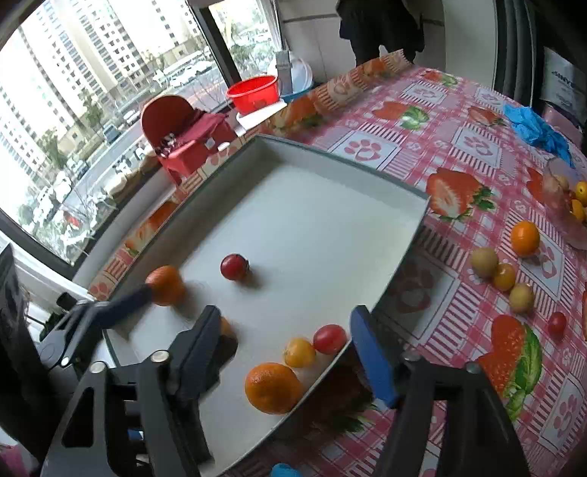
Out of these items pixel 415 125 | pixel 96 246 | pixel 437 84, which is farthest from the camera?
pixel 96 246

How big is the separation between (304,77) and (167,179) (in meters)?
1.144

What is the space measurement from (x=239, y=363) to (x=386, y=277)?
134mm

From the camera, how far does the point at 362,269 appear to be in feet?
0.593

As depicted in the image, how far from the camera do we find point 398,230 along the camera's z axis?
0.626 feet

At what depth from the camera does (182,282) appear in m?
0.202

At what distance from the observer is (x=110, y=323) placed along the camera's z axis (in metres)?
0.127

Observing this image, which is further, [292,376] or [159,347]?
[159,347]

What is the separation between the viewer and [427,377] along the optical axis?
0.192 ft

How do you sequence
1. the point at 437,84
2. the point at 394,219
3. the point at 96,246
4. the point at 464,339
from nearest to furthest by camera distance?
1. the point at 464,339
2. the point at 394,219
3. the point at 437,84
4. the point at 96,246

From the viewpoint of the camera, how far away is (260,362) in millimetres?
157

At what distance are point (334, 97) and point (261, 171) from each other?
19.2cm

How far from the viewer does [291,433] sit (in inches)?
4.94

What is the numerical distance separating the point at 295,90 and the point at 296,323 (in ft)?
5.506

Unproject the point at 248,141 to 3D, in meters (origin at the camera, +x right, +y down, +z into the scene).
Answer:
(-0.052, -0.115, 0.255)

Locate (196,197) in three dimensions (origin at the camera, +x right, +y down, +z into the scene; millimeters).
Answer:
(-105, -46, 235)

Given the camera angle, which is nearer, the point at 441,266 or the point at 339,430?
the point at 339,430

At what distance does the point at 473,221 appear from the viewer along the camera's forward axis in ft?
0.584

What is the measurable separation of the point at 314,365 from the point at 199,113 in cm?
130.0

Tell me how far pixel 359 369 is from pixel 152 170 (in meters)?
1.443

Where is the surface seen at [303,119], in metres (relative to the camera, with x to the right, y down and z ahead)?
(0.016, -0.174, 0.310)

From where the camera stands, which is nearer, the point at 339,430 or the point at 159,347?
the point at 339,430

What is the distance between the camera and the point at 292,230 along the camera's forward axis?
216mm
